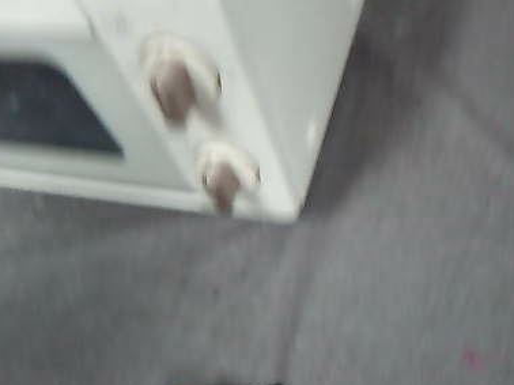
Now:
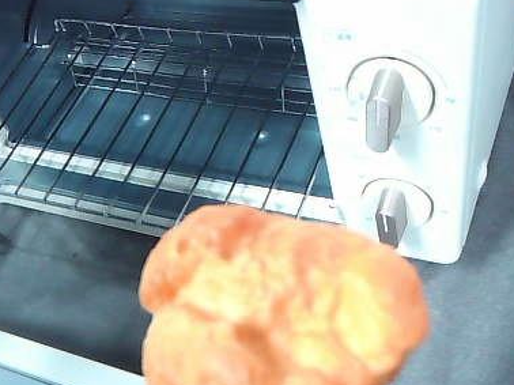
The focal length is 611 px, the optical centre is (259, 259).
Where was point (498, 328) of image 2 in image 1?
[342, 274]
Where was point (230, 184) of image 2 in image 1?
[98, 163]
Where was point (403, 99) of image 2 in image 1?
[192, 77]
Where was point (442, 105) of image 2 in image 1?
[226, 80]
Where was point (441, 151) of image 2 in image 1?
[243, 120]
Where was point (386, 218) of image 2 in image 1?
[215, 184]
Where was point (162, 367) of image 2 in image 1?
moved
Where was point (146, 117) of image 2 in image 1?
hidden
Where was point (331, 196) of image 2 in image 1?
[179, 167]
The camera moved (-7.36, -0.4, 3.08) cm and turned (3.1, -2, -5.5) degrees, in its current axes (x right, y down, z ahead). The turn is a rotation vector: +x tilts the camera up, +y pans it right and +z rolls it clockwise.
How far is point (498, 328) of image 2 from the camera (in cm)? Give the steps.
Same point in image 1: (342, 274)
Lens distortion: small
With the camera's turn undone = (342, 274) rotated by (-3.1, 2, 5.5) degrees = (361, 316)
Disparity in x = 361 - 498 = -137 px
Pixels from centre = 361 - 259 = 102 px
Depth = (focal length × move right - pixels from centre × move ahead) / disparity = (611 × (-7.36) - 102 × 3.08) / (-137) = (-4496.96 - 314.16) / (-137) = -4811.12 / (-137) = 35.1 cm
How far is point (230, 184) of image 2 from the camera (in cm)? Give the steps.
Same point in image 1: (98, 163)
Lens distortion: small
With the camera's turn undone = (98, 163) rotated by (-3.1, 2, 5.5) degrees = (130, 184)
Disparity in x = 130 - 230 = -100 px
Pixels from centre = 130 - 259 = -129 px
Depth = (focal length × move right - pixels from centre × move ahead) / disparity = (611 × (-7.36) - (-129) × 3.08) / (-100) = (-4496.96 - (-397.32)) / (-100) = -4099.64 / (-100) = 41.0 cm
